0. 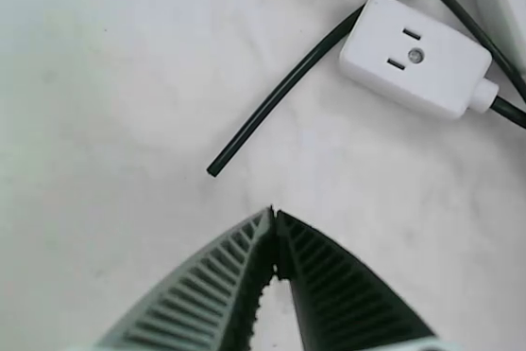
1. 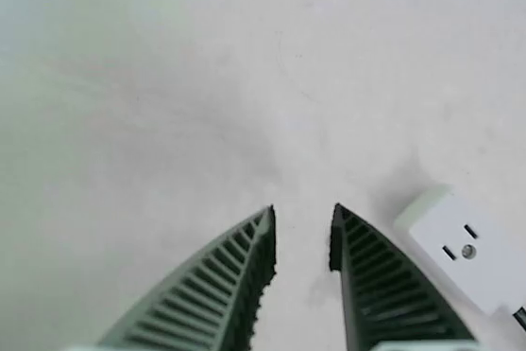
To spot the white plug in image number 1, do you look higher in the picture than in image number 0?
No.
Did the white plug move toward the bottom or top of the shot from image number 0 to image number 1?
Bottom.
